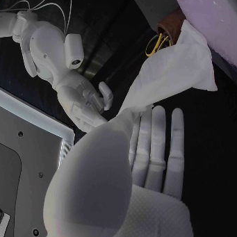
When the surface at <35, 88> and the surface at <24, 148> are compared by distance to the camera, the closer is the surface at <24, 148>.
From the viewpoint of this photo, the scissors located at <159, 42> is 0.275 m away.
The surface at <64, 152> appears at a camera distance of 1.212 m.
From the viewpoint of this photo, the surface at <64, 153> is 1.202 m away.
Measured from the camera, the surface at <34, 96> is 1.012 m away.
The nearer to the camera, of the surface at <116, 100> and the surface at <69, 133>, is the surface at <116, 100>.
